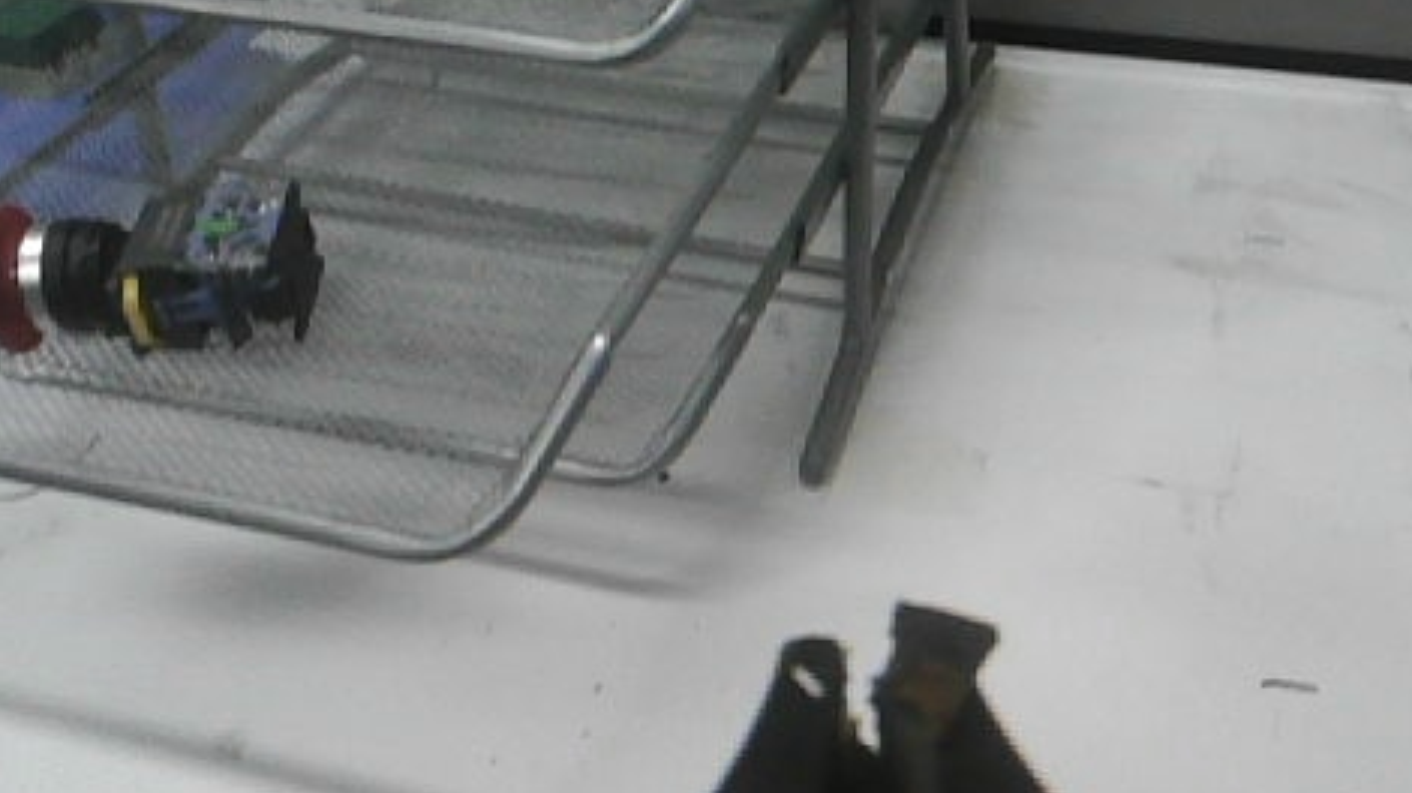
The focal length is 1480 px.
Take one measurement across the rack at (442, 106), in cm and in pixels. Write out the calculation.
True size ≈ 34.1 cm
Opposite edges: (58, 106), (968, 106)
Apparent size = 968 - 58 = 910 px
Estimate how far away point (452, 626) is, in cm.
42.9
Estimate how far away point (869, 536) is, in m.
0.456
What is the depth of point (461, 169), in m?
0.593
